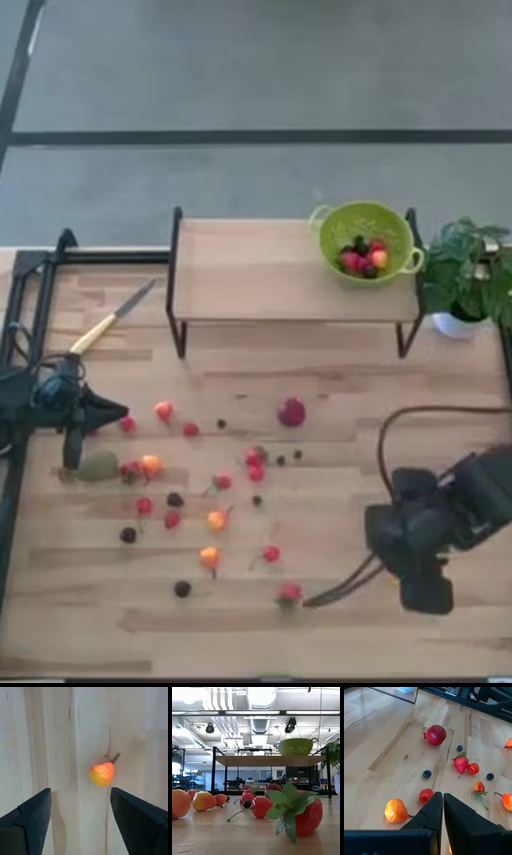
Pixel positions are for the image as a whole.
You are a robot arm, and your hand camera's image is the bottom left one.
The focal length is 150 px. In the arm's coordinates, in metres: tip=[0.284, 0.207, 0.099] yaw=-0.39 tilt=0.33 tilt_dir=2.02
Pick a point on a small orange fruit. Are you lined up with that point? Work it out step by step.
Small orange fruit: at (101, 774)
Spot straight below the gripper: (93, 777)
Error right in the picture ≈ 0.009 m
Error up in the picture ≈ 0.004 m
Picture right, in the arm's axes = (cos(yaw), sin(yaw)) = (cos(-0.39), sin(-0.39)) = (0.925, -0.380)
Picture up, in the arm's axes = (-sin(yaw), cos(yaw)) = (0.380, 0.925)
Move = error right × picture right + error up × picture up = 0.009 × (0.925, -0.380) + 0.004 × (0.380, 0.925) = (0.010, 0.000) m
New position = tip + move = (0.284, 0.207) + (0.010, 0.000) = (0.294, 0.207) m
Length of the move = √(0.010² + 0.000²) = 0.010 m
Lined up (within 0.02 m)? 0.010 < 0.02, so yes
